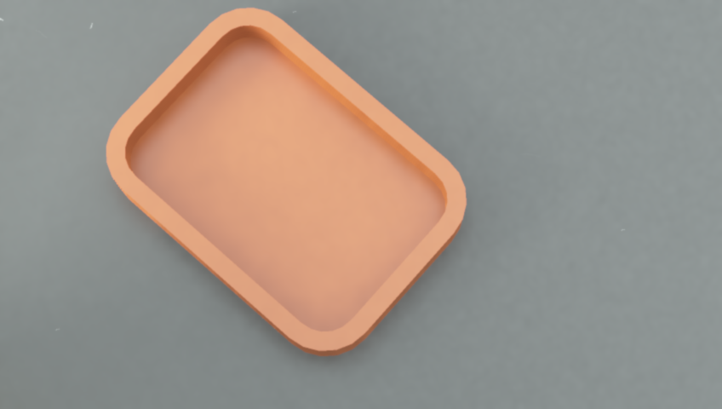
- Based on this photo, what's the distance between the surface at (51, 312) and the surface at (296, 106)?
1: 2.7 centimetres
2: 5.7 centimetres
3: 1.3 centimetres
4: 12.1 centimetres
- 4: 12.1 centimetres
- how far between the tray seen at (287, 181) and the surface at (649, 125)
1: 7.8 centimetres
2: 14.1 centimetres
3: 4.3 centimetres
4: 2.4 centimetres
- 2: 14.1 centimetres
- If I'm looking through this camera, how far away is the surface at (296, 106)?
1: 57.7 centimetres
2: 93.1 centimetres
3: 150.2 centimetres
- 1: 57.7 centimetres
- distance camera the surface at (649, 125)
1: 57.7 centimetres
2: 88.5 centimetres
3: 208.1 centimetres
4: 135.7 centimetres
- 1: 57.7 centimetres
- What's the distance between the surface at (1, 66) and the surface at (438, 313)?
1: 2.0 centimetres
2: 4.2 centimetres
3: 19.5 centimetres
4: 9.1 centimetres
- 3: 19.5 centimetres
